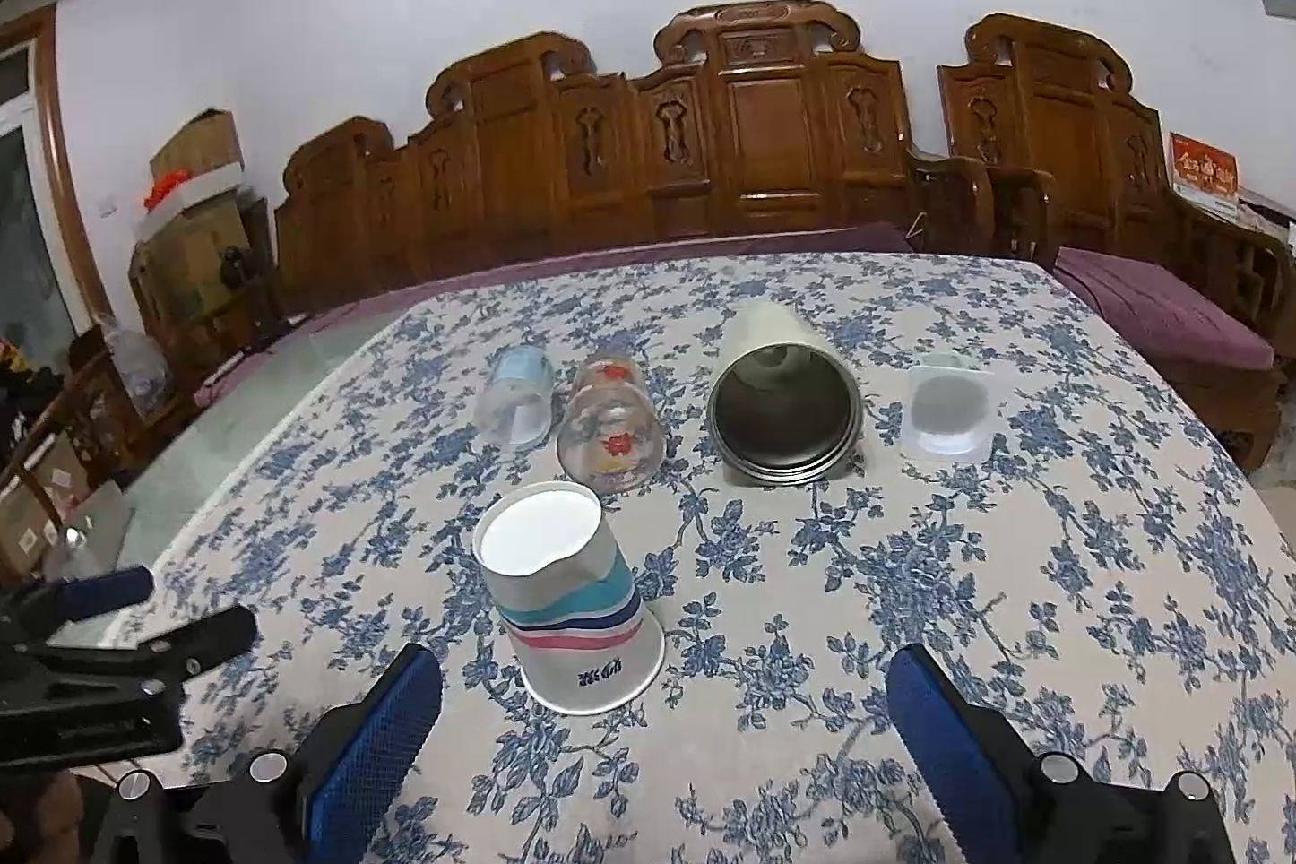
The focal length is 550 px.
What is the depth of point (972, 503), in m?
0.294
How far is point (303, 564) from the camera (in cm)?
34.8
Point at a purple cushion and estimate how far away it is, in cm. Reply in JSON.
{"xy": [1112, 283], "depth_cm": 75.7}
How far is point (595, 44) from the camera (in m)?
1.112
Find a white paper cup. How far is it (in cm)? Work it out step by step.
Pixel: (589, 643)
Edge pixels: (504, 623), (631, 572)
Size in pixels = √((631 − 504)² + (623 − 572)²) = 137 px
True size ≈ 5.4 cm
Distance from the camera = focal length × true size / size in pixels = 550 × 5.4 / 137 = 21.7 cm
